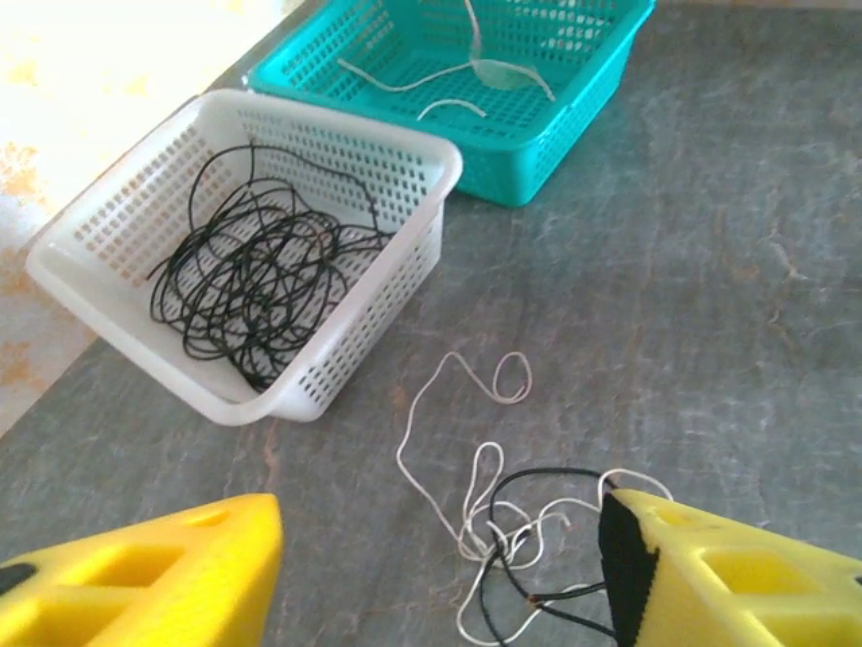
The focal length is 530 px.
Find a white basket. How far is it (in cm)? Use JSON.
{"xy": [94, 256], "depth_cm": 52.0}
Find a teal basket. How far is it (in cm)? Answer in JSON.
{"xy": [575, 41], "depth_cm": 55.5}
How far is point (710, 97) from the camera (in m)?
0.506
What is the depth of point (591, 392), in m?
0.379
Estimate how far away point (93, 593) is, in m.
0.062
